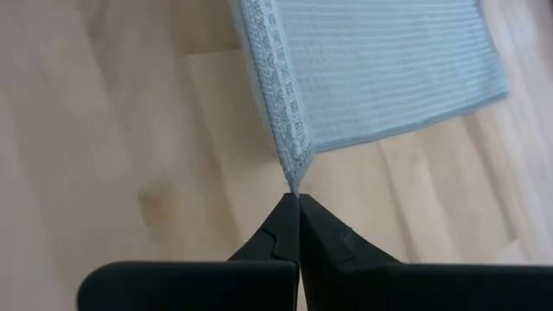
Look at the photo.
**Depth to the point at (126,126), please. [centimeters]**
16.6 cm.

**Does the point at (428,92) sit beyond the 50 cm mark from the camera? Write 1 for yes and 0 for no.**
0

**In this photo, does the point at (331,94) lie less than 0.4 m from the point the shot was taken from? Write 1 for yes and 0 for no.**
1

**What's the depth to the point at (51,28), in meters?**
0.158 m.

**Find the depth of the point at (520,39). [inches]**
13.9 in.

